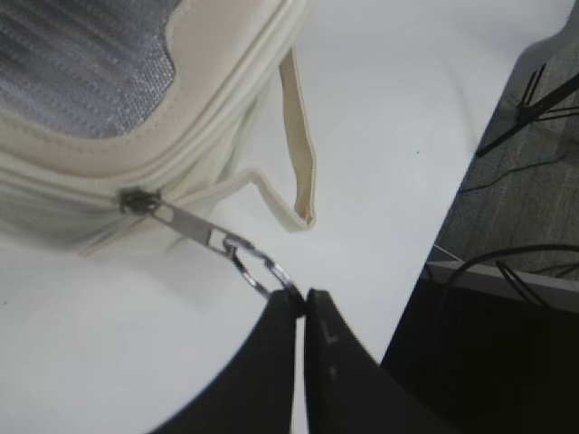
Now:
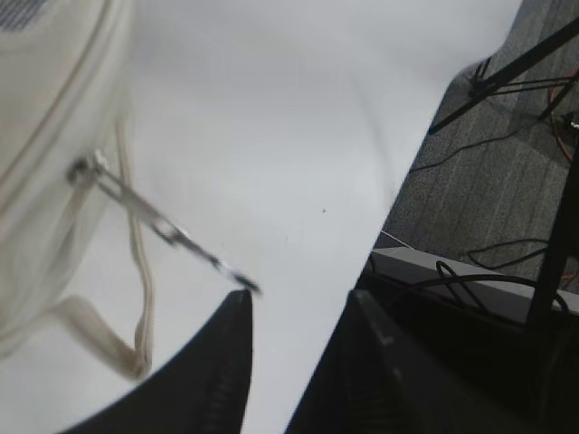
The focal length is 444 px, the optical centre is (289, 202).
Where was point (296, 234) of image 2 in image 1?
[391, 172]
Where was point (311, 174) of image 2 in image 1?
[402, 124]
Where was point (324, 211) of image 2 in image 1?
[414, 154]
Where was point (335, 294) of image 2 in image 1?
[425, 222]
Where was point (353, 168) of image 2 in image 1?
[437, 122]
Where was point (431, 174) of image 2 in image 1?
[481, 195]
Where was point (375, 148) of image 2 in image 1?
[456, 107]
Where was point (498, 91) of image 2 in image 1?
[545, 117]
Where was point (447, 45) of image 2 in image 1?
[513, 28]
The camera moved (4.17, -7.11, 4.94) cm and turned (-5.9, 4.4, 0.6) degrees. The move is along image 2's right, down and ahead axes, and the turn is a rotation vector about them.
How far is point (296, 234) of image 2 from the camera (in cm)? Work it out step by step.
Same point in image 1: (391, 172)
Lens distortion: small
With the camera's turn undone = (391, 172) rotated by (5.9, -4.4, -0.6) degrees = (356, 125)
Parallax in y = 125 − 234 = -109 px
Pixels from centre = 125 − 202 = -77 px
Depth = (focal length × move down − pixels from centre × move ahead) / parallax = (444 × (-7.11) − (-77) × 4.94) / (-109) = (-3156.84 − (-380.38)) / (-109) = -2776.46 / (-109) = 25.5 cm
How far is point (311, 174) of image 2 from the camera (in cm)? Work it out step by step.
Same point in image 1: (402, 124)
Lens distortion: small
With the camera's turn undone = (402, 124) rotated by (5.9, -4.4, -0.6) degrees = (367, 76)
Parallax in y = 76 − 174 = -98 px
Pixels from centre = 76 − 202 = -126 px
Depth = (focal length × move down − pixels from centre × move ahead) / parallax = (444 × (-7.11) − (-126) × 4.94) / (-98) = (-3156.84 − (-622.44)) / (-98) = -2534.4 / (-98) = 25.9 cm
